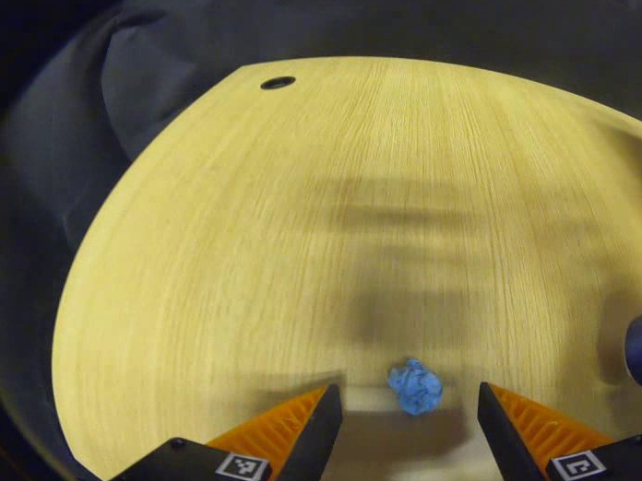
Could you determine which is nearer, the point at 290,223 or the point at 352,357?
the point at 352,357

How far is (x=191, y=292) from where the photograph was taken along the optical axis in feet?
0.559

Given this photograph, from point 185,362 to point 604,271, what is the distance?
0.278 meters

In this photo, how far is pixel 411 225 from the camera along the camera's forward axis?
173 millimetres

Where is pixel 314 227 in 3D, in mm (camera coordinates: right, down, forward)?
(-5, -9, 183)

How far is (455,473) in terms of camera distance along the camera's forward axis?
8.8 cm

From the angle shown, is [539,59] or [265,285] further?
[539,59]

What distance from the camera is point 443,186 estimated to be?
188mm

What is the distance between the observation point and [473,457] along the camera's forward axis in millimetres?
90

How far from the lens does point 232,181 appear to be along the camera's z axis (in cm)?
22.1

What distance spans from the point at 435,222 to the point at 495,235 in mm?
40

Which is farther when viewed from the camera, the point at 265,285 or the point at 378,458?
the point at 265,285

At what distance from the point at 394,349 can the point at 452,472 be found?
0.081m

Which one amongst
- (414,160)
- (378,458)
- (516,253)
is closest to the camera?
(378,458)

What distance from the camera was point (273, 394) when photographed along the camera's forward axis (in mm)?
129

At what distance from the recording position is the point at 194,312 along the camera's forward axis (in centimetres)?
16.2

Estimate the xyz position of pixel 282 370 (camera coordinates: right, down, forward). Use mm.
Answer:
(-23, 72, 135)

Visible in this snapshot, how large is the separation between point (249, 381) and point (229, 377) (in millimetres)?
12

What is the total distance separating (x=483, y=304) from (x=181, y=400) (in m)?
0.184

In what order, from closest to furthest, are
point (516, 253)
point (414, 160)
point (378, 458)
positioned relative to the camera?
point (378, 458), point (516, 253), point (414, 160)

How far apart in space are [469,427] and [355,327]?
0.082 metres

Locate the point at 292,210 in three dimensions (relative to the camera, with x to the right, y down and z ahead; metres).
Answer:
(-0.019, -0.022, 0.194)

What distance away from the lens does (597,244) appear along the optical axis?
14.2 centimetres
